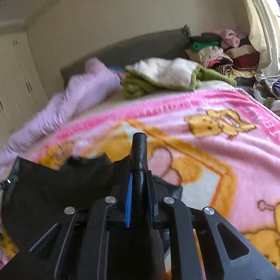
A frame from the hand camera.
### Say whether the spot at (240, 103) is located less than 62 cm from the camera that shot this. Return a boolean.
true

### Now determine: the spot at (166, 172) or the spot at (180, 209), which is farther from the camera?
It's the spot at (166, 172).

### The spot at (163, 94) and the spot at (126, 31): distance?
About 167.5 cm.

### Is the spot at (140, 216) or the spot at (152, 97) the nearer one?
The spot at (140, 216).

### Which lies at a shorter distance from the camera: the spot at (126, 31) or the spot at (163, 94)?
The spot at (163, 94) sits closer.

